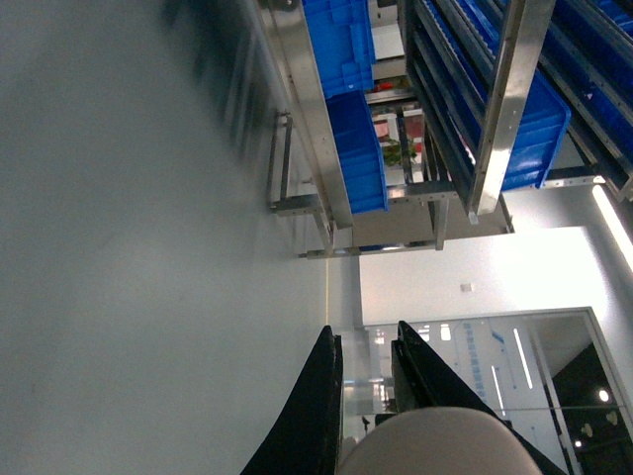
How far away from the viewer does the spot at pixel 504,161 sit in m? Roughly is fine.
1.3 meters

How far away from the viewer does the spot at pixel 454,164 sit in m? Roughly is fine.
1.7 meters

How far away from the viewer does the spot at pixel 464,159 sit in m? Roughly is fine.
1.6 meters

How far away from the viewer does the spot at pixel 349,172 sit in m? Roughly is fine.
1.4 meters

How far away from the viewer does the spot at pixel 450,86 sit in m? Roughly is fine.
1.6 meters

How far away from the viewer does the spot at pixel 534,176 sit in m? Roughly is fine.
1.4 meters

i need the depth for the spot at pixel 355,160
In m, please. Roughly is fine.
1.4 meters

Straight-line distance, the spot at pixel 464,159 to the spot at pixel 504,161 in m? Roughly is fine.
0.3 meters

